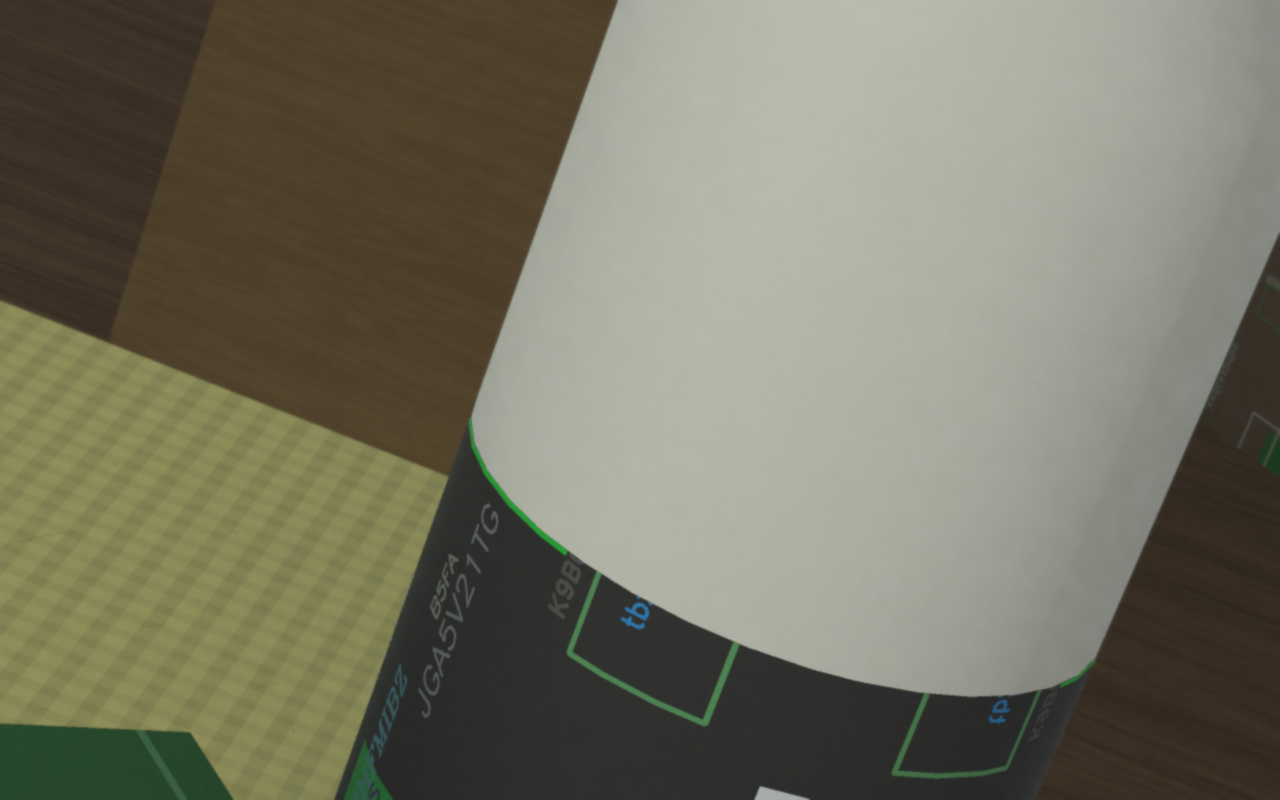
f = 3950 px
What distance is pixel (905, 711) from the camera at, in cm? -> From where the picture was taken, pixel (905, 711) is about 48.4 cm away.
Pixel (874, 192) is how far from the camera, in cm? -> Pixel (874, 192) sits 45.7 cm from the camera.
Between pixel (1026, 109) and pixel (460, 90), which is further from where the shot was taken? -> Between pixel (460, 90) and pixel (1026, 109), the one lying at greater depth is pixel (460, 90).
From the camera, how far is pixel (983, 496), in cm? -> The camera sees pixel (983, 496) at a depth of 47.2 cm.
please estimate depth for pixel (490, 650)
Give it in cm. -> Pixel (490, 650) is at a depth of 49.6 cm.
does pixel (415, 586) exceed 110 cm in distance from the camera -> No
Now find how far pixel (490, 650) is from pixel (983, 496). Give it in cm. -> The segment joining pixel (983, 496) and pixel (490, 650) has a length of 6.7 cm.
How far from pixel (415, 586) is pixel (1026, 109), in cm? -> A straight line from pixel (1026, 109) to pixel (415, 586) would be 11.6 cm long.
